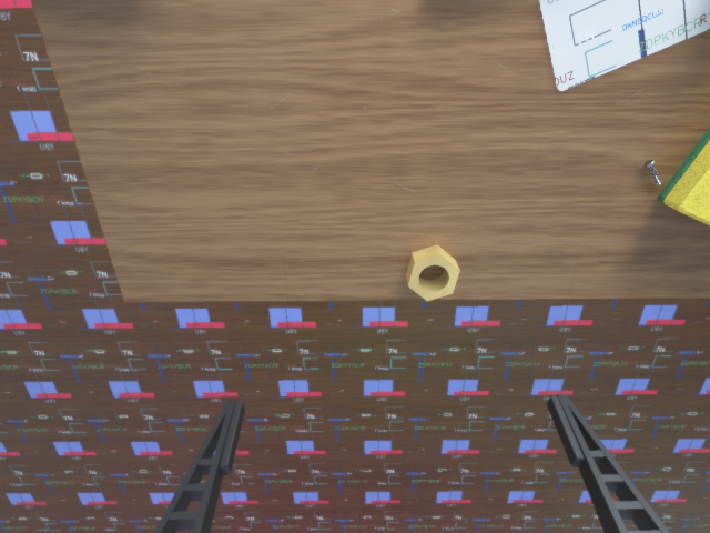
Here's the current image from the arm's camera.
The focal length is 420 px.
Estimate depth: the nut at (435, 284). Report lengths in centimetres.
30cm
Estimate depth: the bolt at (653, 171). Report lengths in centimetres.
27cm
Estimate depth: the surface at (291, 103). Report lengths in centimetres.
26cm
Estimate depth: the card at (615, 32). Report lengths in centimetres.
24cm
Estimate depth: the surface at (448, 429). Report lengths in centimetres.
148cm
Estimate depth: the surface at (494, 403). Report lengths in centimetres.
142cm
